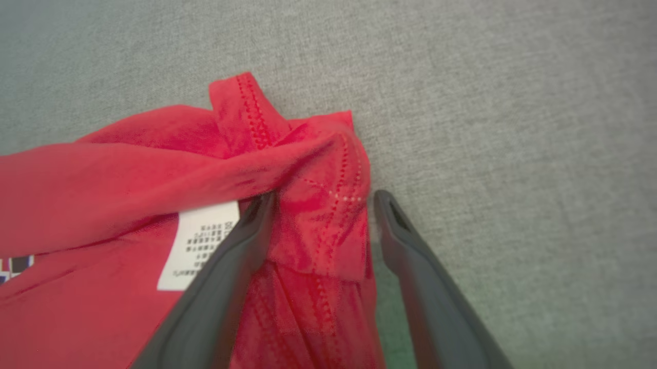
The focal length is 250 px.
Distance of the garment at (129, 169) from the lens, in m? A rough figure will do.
It's 0.10 meters away.
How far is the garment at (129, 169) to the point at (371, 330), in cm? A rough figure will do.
Looks like 12 centimeters.
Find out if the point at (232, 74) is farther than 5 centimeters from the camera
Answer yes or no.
Yes
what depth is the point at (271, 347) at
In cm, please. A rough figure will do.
Around 9 centimeters.
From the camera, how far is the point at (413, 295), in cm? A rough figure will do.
Close to 7 centimeters.
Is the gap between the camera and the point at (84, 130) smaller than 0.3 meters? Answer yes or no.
Yes
